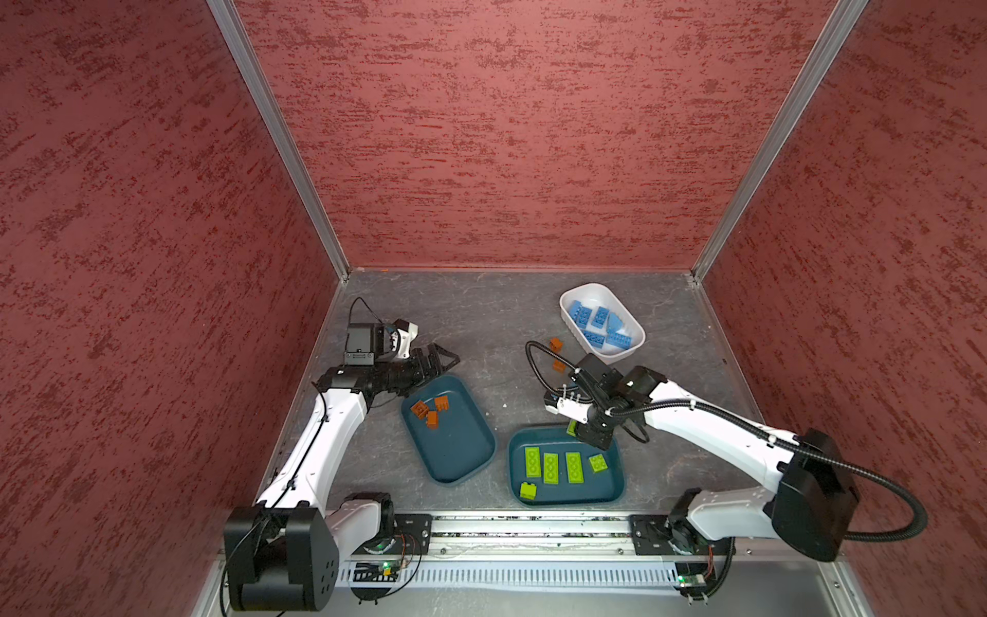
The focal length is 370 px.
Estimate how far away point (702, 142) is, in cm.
94.9
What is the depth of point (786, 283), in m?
0.905
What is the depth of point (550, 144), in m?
0.943
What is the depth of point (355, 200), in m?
1.082
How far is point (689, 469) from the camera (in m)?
0.847
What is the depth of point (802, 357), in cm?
84.8
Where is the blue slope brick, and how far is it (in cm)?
(614, 323), 109.8 cm
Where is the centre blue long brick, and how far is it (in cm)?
(599, 319), 109.8 cm
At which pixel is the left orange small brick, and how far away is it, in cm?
(421, 410), 90.4 cm
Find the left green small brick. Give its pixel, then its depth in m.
(527, 490), 0.783 m
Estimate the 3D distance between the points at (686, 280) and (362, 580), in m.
1.204
